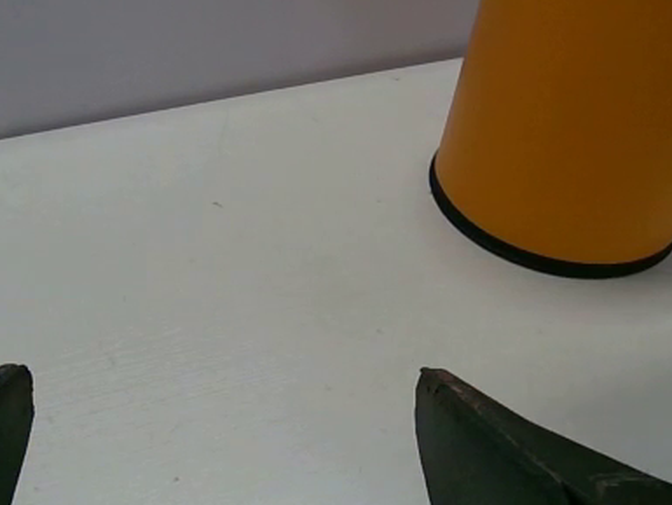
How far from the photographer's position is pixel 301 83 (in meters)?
0.80

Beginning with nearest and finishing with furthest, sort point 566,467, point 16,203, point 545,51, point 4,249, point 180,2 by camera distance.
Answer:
1. point 566,467
2. point 545,51
3. point 4,249
4. point 16,203
5. point 180,2

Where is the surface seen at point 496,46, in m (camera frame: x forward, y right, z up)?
(0.551, 0.120, 0.155)

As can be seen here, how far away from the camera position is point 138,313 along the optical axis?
52.9 cm

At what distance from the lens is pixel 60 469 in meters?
0.42

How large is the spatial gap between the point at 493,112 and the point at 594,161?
0.282 ft

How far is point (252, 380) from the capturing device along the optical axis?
49.6cm

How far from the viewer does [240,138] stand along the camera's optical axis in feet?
2.32

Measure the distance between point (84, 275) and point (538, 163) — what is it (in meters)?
0.37

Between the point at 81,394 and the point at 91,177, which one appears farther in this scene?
the point at 91,177

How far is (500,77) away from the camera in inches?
21.83

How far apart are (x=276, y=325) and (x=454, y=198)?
0.703ft

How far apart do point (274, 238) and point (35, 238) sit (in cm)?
21.0

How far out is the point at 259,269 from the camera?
0.58m

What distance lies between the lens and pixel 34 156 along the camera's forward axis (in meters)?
0.66

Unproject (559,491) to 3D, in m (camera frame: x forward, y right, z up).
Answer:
(0.083, 0.026, -0.028)

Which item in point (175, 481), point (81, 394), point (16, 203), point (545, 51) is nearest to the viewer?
point (175, 481)

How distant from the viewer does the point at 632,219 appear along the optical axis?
57.7 cm

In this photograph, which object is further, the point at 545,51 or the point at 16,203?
the point at 16,203

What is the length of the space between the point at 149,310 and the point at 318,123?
306mm

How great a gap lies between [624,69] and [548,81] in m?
0.05

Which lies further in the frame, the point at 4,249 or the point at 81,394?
the point at 4,249

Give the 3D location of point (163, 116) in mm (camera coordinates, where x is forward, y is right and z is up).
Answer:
(724, -184, 145)
